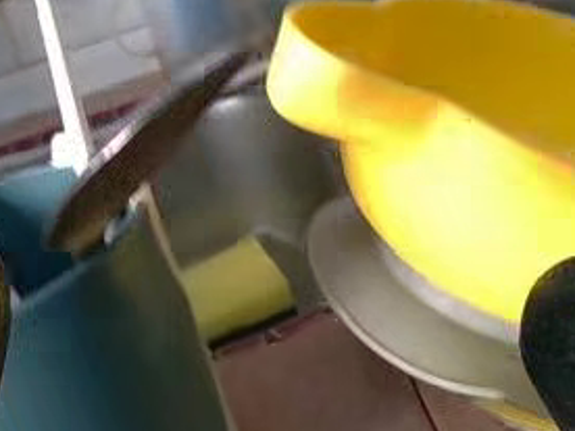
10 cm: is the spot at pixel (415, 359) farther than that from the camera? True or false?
True.
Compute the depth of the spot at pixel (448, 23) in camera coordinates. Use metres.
About 0.244 m.
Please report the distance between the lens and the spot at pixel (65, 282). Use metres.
About 0.155 m.
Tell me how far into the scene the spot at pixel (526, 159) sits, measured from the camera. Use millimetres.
About 168 mm.
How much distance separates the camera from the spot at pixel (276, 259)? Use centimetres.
About 61.5 cm.
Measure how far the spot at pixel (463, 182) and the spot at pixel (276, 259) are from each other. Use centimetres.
About 44.3 cm.
